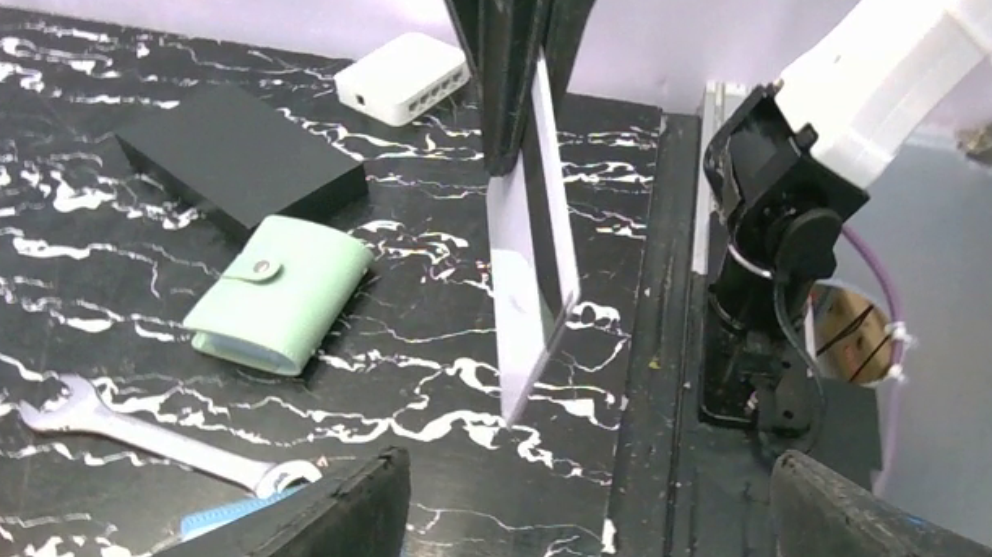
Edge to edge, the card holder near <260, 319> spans 74 millimetres.
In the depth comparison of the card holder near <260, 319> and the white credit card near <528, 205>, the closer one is the white credit card.
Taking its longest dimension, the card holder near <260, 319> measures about 106 millimetres.
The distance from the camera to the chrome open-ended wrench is 393 millimetres.
